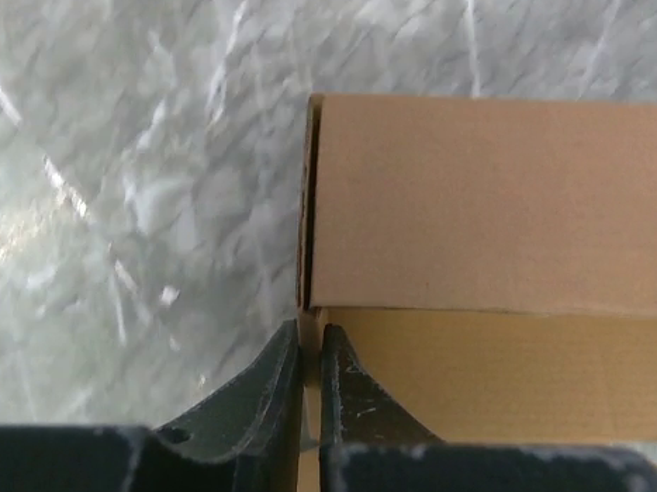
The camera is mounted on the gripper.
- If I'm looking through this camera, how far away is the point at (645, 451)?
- 28 centimetres
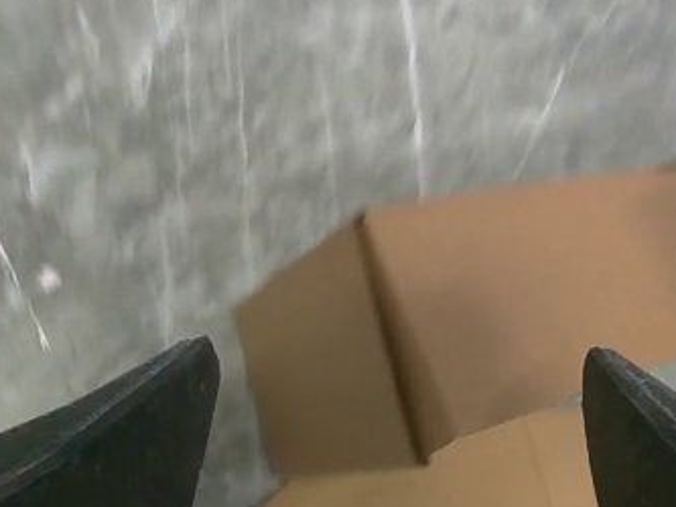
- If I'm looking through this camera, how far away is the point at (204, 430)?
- 15 centimetres
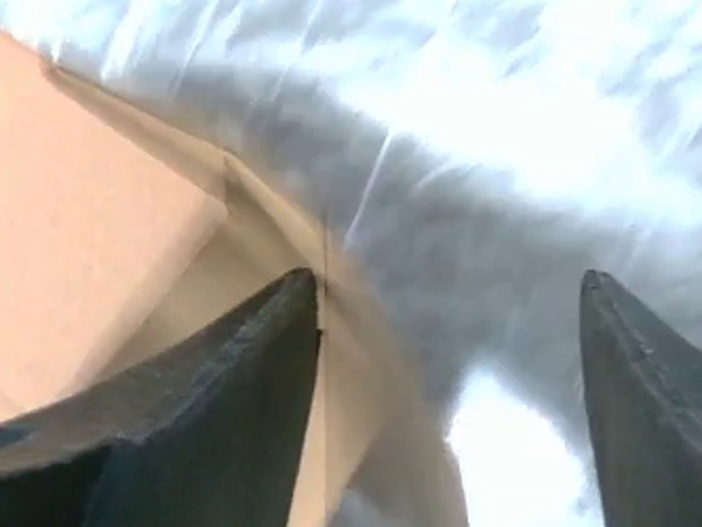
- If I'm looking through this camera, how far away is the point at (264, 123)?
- 25 centimetres
